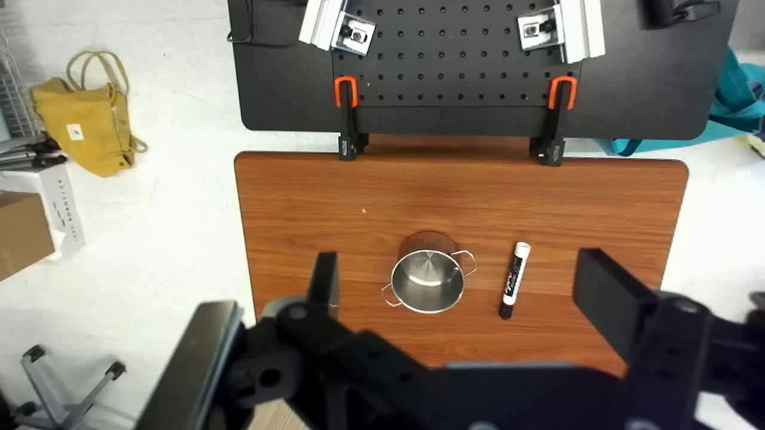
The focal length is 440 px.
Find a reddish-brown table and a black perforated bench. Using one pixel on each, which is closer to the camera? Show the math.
Reddish-brown table: at (299, 202), depth ≈ 64.3 cm
Black perforated bench: at (442, 54), depth ≈ 54.8 cm
Compare the depths: 54.8 < 64.3
Answer: black perforated bench
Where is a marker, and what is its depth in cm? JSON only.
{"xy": [514, 280], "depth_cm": 62.6}
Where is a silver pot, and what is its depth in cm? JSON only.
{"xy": [429, 292], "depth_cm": 64.1}
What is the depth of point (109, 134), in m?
1.468
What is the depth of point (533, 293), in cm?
63.8
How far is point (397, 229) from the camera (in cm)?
63.5
